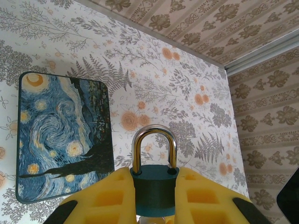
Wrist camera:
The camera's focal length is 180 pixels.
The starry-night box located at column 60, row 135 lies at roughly 10 in from the camera.
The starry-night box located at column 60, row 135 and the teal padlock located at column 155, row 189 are 9 in apart.
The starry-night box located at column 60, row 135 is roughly 5 in across.
